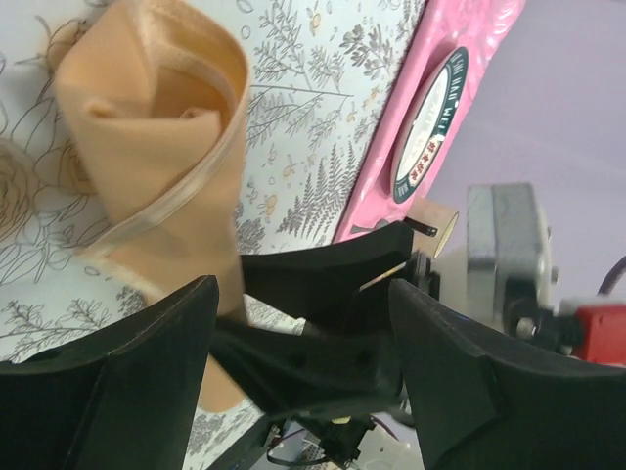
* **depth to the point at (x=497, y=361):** 6.8 centimeters
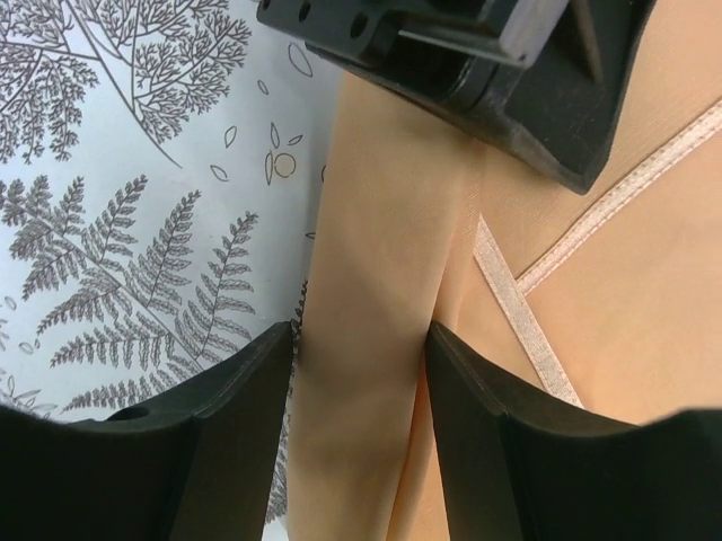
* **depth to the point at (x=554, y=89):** 9.1 centimeters
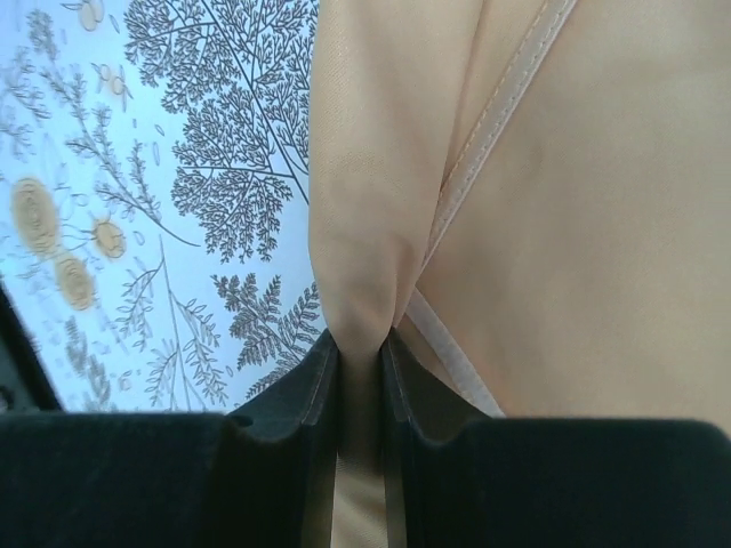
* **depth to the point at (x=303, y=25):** 14.3 centimeters
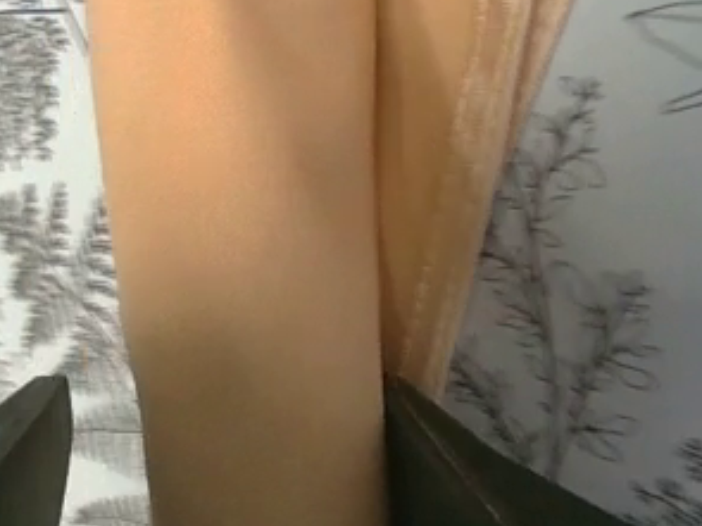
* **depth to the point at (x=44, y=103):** 20.1 centimeters
